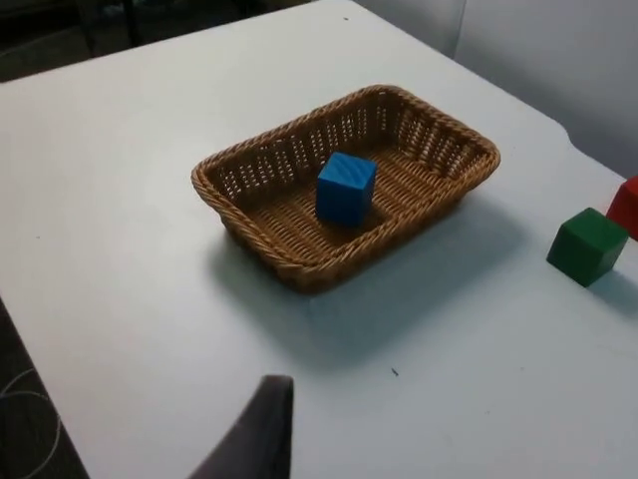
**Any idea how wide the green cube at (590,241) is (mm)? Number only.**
68

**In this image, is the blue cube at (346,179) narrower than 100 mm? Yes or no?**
yes

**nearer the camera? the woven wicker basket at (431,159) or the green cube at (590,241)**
green cube

